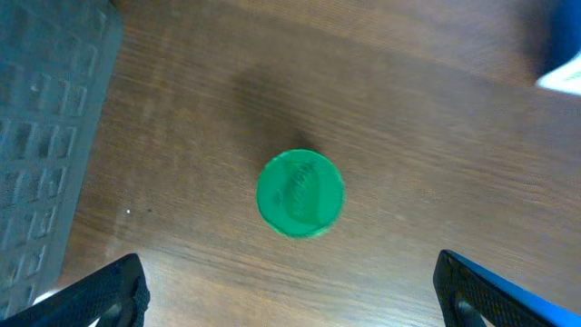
[request] Where would the green-lidded jar be in the camera's coordinate system (x right, y up, z backward)? Give x, y, z in centimeters.
[reply] (0.6, -1.8, -21.8)
